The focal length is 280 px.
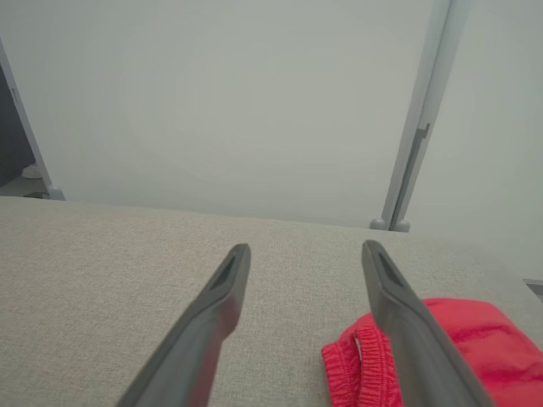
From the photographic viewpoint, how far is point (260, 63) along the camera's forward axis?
62.5 cm

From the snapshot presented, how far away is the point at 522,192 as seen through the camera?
2.150ft

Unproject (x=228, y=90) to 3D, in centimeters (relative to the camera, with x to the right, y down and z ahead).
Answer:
(-9.5, -25.3, 66.3)

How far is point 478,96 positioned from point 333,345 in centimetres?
66.1

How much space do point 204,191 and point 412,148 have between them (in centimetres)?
55.5

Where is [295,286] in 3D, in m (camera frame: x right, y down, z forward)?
(0.028, 0.098, 0.320)

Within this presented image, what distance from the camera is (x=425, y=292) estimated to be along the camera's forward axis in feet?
1.042

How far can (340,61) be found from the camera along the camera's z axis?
59.9cm

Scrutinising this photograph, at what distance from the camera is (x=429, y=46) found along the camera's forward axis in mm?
561

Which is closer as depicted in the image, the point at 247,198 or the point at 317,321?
the point at 317,321

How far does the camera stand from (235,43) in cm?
61.6

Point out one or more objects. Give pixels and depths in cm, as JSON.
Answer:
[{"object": "garment", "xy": [485, 356], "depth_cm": 17.2}]

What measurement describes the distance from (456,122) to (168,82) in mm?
669

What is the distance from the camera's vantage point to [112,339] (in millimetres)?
257

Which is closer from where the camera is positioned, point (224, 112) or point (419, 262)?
point (419, 262)

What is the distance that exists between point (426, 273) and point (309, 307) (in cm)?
18.3

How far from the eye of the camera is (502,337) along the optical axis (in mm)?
188

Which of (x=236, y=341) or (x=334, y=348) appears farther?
(x=236, y=341)
